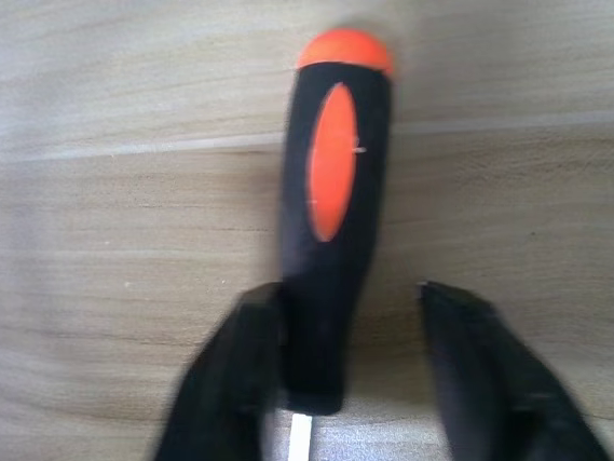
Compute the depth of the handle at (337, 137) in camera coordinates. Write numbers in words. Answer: ten centimetres
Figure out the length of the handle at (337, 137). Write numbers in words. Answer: ten centimetres
